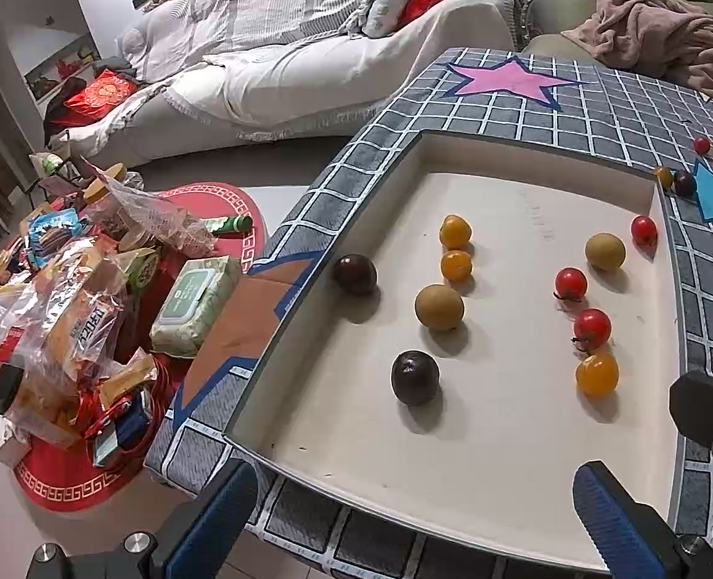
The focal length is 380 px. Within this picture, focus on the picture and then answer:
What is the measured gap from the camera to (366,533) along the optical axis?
152 millimetres

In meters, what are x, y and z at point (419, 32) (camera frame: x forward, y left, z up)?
(0.873, -0.138, 0.722)

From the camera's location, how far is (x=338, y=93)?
43.56 inches

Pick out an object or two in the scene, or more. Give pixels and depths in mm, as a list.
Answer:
- white tray (502, 462): 159 mm
- sofa (316, 55): 1093 mm

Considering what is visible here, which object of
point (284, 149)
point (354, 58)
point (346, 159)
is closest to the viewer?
point (346, 159)

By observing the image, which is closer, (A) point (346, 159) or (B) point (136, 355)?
(A) point (346, 159)

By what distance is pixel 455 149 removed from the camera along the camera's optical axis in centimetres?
31.4

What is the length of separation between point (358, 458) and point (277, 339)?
0.250 ft

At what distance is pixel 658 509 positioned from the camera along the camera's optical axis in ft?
0.358

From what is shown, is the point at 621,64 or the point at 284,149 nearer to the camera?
the point at 621,64

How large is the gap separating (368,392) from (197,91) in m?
1.604

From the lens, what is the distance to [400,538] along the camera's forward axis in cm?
14.7

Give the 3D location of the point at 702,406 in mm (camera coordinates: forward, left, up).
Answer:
(65, -90, -27)

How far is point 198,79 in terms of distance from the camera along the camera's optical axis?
136.9 centimetres

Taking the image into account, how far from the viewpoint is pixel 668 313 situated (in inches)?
6.66

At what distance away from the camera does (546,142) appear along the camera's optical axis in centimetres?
33.8

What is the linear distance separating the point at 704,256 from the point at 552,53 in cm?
79.6

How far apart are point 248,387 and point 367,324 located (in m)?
0.083
